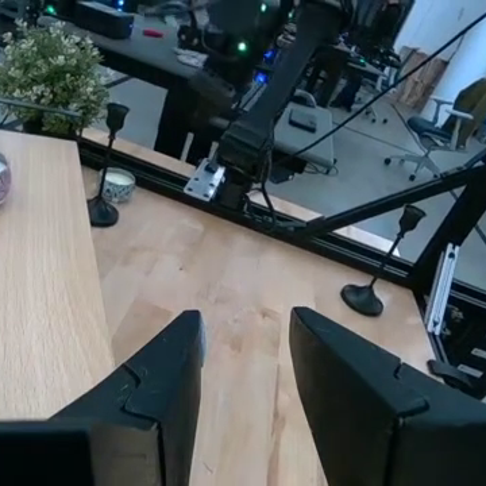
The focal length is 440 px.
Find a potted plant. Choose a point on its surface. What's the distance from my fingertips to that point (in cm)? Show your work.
Where the fingertips would meet: pixel (242, 324), depth ≈ 11.0 cm
Potted plant: pixel (46, 74), depth ≈ 60.9 cm
Forward = object depth − fingertip depth = 60.9 − 11.0 = 49.9 cm
Right of the fingertips ≈ -22.7 cm
Down from the fingertips ≈ -26.1 cm
Total distance = √(forward² + right² + down²) = √(49.9² + (-22.7)² + (-26.1)²) = 60.7 cm
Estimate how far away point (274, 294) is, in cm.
63.0
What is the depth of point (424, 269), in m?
0.75
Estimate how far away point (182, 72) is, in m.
1.02
